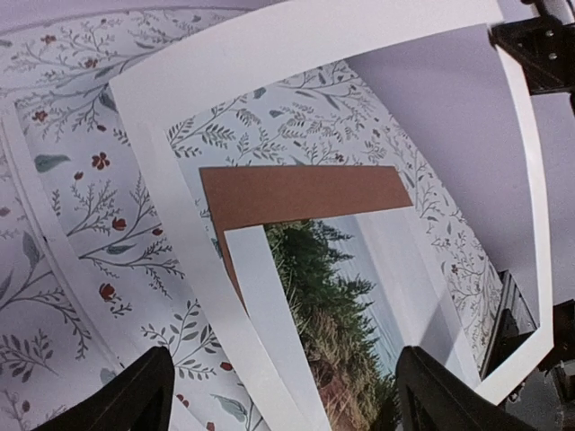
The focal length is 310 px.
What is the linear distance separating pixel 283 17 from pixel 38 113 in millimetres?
231

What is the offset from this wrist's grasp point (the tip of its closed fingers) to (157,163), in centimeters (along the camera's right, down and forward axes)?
(-7.3, -7.9, 6.9)

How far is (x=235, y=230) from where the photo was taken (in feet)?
0.85

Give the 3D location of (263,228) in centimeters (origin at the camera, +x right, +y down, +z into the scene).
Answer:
(-1.9, 1.6, 27.4)

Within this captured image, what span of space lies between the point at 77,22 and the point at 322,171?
0.37 m

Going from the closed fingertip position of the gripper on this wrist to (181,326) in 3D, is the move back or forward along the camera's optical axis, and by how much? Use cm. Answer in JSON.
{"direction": "forward", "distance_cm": 10.9}

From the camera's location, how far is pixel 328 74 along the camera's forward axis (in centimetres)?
48.4

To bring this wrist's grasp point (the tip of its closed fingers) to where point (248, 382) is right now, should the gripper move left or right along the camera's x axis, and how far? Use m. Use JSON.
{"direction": "left", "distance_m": 0.024}

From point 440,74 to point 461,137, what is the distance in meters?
0.12

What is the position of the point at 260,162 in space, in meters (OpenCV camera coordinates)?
(-0.024, -0.050, 0.313)

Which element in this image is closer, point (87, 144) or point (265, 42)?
point (265, 42)

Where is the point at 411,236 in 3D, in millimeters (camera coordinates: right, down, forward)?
(171, 34, 387)

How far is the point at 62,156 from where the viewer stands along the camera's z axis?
8.14 inches

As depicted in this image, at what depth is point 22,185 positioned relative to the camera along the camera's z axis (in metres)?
0.18

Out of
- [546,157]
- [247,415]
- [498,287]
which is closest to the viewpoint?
[247,415]

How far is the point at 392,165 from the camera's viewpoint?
17.50 inches

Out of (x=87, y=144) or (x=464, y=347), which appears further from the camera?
(x=464, y=347)

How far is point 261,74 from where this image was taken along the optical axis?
16.3cm

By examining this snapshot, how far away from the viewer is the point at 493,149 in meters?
0.46

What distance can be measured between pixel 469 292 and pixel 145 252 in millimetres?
456

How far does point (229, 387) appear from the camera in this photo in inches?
7.77

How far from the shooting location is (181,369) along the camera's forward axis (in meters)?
0.19

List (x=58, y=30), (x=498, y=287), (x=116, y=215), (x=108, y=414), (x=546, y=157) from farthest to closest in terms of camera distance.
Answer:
(x=498, y=287) > (x=546, y=157) > (x=58, y=30) > (x=116, y=215) > (x=108, y=414)

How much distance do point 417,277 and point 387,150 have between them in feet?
0.69

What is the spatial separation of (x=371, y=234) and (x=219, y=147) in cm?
19.5

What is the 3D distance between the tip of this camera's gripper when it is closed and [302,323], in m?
0.16

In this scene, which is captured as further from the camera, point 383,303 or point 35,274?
point 383,303
